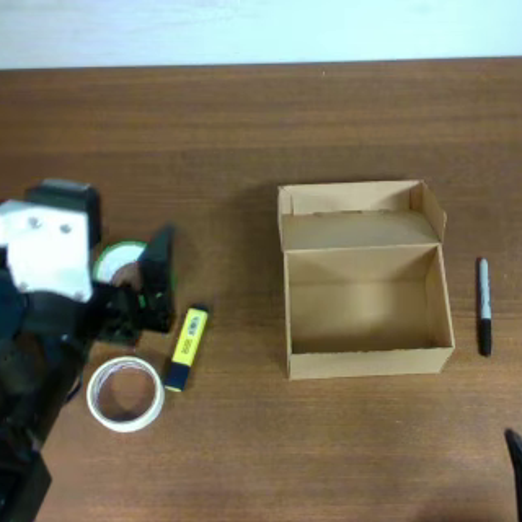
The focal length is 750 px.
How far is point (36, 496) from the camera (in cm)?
45.4
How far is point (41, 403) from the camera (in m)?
0.474
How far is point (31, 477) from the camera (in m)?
0.441
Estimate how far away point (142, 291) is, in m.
0.538
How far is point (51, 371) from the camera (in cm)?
48.6
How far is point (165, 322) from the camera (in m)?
0.560
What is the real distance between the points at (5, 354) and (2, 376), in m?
0.017
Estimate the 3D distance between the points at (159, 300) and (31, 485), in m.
0.158
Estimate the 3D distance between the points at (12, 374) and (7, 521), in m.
0.083
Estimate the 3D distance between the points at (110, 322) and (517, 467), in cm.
30.6
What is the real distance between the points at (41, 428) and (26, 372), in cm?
5.2
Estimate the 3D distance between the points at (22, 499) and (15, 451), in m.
0.029
